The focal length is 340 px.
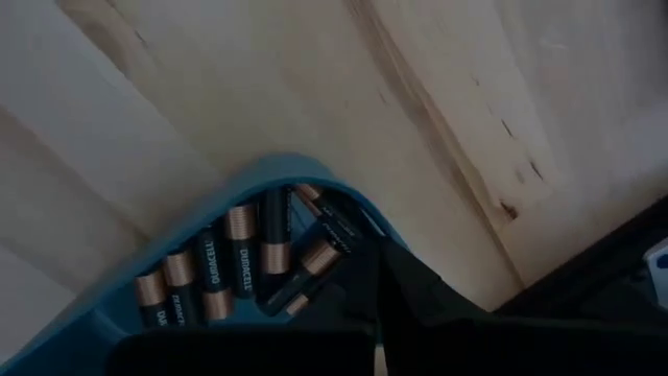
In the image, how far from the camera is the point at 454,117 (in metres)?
0.162

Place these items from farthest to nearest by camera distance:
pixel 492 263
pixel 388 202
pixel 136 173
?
1. pixel 492 263
2. pixel 388 202
3. pixel 136 173

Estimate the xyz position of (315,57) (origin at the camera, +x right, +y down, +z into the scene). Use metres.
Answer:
(-0.009, -0.055, 0.142)

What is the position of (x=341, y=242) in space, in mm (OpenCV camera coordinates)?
(3, 25, 160)

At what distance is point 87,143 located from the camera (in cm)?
14.1

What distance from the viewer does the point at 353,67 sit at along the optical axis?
5.76 inches

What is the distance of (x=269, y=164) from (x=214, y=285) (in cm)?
6.3

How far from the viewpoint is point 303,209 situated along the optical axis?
16.2 cm

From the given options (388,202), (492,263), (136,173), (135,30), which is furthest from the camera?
(492,263)

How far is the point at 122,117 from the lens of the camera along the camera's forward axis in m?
0.139

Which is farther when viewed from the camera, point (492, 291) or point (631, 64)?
point (492, 291)

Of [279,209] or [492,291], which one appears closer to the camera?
[279,209]

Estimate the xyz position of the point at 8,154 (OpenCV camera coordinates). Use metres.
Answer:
(-0.133, -0.014, 0.137)

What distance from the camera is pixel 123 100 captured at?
137 millimetres

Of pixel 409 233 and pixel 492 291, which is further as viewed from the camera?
pixel 492 291

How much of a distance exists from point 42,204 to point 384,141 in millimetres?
154

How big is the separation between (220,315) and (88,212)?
76mm

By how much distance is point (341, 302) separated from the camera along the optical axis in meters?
0.063

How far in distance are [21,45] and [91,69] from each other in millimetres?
23

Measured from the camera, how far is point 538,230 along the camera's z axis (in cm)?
19.7

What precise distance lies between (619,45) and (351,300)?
0.188 metres

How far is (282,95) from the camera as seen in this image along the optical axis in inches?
5.74

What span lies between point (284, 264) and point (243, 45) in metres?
0.098
